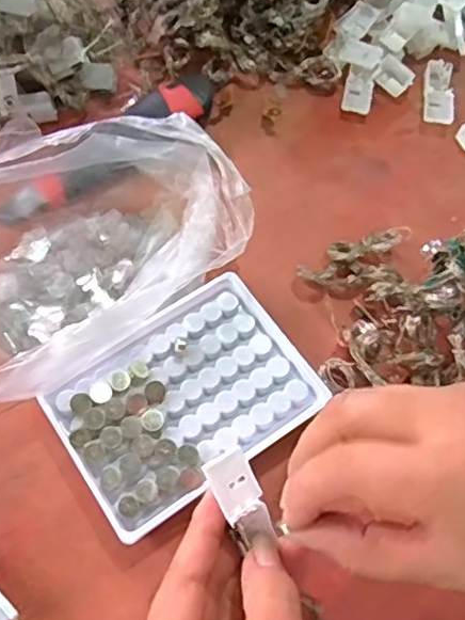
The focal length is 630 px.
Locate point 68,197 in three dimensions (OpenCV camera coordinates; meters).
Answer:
(-0.105, -0.072, 0.398)

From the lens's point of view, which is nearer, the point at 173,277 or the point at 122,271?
the point at 173,277

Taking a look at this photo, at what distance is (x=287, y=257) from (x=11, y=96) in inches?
8.04

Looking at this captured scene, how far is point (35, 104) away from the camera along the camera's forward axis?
1.350ft

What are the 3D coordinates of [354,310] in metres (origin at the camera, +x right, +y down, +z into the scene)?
(0.072, 0.000, 0.383)

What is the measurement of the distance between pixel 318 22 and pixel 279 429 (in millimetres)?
306

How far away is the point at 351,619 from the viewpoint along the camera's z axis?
1.027 ft

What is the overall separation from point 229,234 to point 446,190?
0.166 meters

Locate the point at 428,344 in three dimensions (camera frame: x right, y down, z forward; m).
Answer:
(0.107, 0.018, 0.356)

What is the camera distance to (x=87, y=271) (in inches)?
14.96

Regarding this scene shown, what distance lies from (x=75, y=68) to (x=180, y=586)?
1.077 ft

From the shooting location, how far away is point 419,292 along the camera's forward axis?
359mm

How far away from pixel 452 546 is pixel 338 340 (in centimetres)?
15.9

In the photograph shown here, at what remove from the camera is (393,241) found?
398mm

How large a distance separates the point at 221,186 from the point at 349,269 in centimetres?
9.6

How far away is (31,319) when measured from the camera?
0.359 m

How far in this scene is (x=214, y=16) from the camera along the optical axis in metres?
0.443

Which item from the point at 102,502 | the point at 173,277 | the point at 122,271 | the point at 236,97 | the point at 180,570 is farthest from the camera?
the point at 236,97

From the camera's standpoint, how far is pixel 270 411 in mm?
338

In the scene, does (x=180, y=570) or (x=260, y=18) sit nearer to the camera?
(x=180, y=570)

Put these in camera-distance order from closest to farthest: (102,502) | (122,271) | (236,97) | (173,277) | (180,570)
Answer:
(180,570) < (102,502) < (173,277) < (122,271) < (236,97)

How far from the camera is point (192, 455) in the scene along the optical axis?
0.319 m

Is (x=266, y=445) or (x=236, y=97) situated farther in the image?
(x=236, y=97)
